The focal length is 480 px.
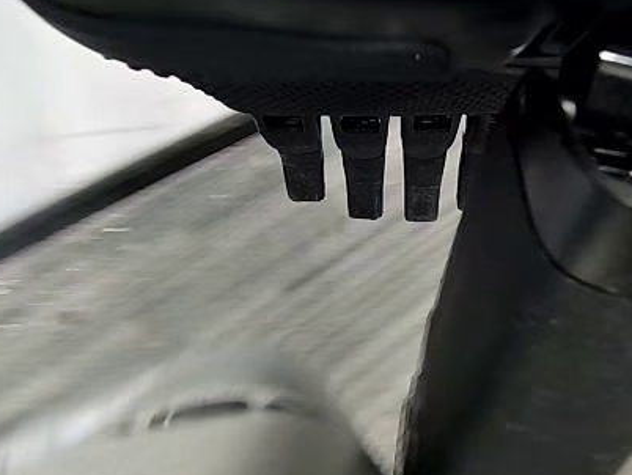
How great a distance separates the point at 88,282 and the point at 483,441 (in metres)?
0.557

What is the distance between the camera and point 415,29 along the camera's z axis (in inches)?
2.18

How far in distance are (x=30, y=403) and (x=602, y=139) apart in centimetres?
60.9

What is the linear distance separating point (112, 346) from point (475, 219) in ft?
1.827

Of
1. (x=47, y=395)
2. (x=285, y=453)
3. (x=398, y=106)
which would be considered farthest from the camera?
(x=47, y=395)

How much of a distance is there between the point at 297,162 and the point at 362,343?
47.1cm

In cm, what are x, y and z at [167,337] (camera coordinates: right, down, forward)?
(-15.6, 10.7, 56.5)

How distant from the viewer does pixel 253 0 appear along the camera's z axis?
5.6cm

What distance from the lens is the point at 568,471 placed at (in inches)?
2.96

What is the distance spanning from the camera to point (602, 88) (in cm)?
5.2

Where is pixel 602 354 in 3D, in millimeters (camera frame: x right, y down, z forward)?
(39, 16, 61)

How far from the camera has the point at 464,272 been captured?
0.235ft

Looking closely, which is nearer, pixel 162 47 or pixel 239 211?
pixel 162 47

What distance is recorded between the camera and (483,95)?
72 millimetres

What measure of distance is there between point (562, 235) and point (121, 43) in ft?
0.207

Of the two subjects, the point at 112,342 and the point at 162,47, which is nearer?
the point at 162,47

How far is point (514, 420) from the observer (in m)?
0.074

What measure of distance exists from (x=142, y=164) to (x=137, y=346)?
197 mm

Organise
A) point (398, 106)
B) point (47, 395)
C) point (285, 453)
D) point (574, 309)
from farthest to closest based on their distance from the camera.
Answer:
1. point (47, 395)
2. point (285, 453)
3. point (398, 106)
4. point (574, 309)

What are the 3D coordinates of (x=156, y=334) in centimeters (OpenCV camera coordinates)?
(-16.8, 10.3, 56.6)

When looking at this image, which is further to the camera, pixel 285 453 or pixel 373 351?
pixel 373 351

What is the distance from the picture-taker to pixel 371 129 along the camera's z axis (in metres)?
0.114

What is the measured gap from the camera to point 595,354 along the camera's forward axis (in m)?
0.062
